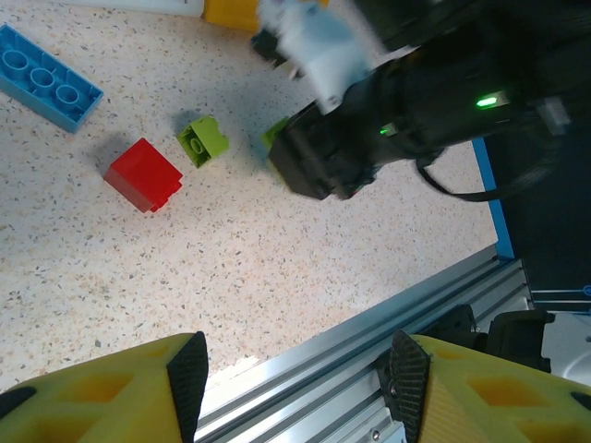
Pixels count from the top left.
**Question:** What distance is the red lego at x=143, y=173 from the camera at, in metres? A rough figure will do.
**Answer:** Around 0.25 m.

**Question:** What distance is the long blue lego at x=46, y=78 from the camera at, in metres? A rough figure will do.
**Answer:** Around 0.23 m.

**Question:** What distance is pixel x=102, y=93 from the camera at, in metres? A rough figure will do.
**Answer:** Around 0.25 m.

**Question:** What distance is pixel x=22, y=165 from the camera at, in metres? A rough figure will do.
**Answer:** Around 0.23 m.

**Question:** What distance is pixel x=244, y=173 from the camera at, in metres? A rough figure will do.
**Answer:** Around 0.33 m.

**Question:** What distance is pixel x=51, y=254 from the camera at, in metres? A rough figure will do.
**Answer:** Around 0.23 m.

